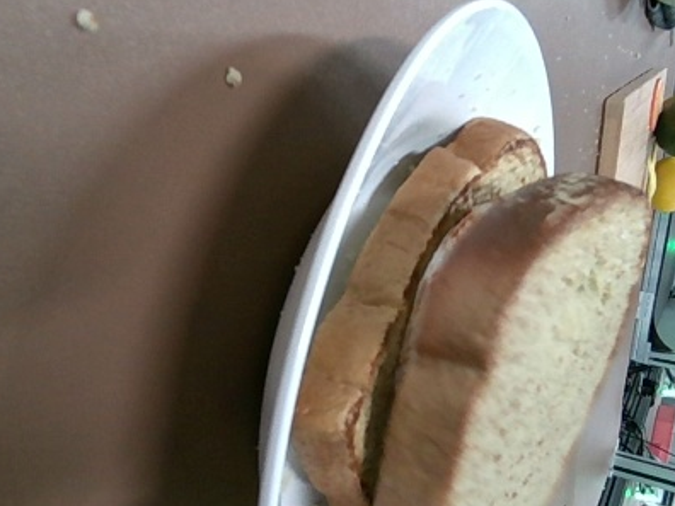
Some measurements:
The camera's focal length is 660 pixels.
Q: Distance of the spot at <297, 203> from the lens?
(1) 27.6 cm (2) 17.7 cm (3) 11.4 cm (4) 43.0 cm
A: (2) 17.7 cm
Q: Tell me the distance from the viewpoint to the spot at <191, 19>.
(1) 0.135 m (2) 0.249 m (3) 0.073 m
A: (1) 0.135 m
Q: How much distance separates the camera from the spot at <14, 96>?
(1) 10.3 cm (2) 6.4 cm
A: (1) 10.3 cm
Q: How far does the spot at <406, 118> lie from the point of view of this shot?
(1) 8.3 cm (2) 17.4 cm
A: (2) 17.4 cm
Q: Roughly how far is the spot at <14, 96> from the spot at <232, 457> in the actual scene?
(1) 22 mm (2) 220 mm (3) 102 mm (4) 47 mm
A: (3) 102 mm
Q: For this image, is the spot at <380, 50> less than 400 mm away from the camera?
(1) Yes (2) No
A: (1) Yes
